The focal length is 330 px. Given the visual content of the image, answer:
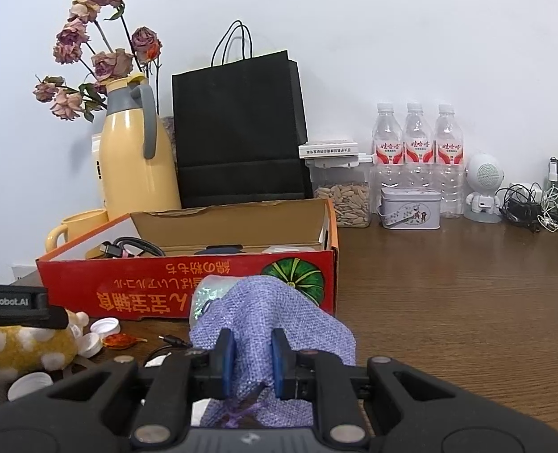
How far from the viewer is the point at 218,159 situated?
0.632 meters

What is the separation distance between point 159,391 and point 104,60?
0.641m

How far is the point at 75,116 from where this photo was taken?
1.902ft

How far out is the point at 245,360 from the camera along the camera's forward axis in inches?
4.83

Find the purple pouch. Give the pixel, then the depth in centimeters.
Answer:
(273, 319), 14.4 centimeters

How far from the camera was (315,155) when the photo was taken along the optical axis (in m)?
0.537

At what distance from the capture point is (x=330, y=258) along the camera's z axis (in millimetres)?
263

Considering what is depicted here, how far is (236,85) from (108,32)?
0.488 meters

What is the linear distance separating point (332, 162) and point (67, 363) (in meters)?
0.476

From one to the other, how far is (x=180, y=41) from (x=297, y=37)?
0.281 metres

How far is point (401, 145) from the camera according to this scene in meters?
0.604

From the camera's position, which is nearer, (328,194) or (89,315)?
(89,315)

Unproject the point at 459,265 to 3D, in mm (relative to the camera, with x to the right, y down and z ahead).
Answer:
(236, 45, 385)

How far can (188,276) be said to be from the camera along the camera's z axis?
11.05 inches

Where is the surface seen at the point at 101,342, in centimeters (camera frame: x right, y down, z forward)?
(-15.9, 10.1, 25.3)

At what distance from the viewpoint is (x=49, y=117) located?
0.831 meters

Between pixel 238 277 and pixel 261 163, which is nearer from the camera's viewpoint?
pixel 238 277

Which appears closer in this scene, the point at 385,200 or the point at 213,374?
the point at 213,374
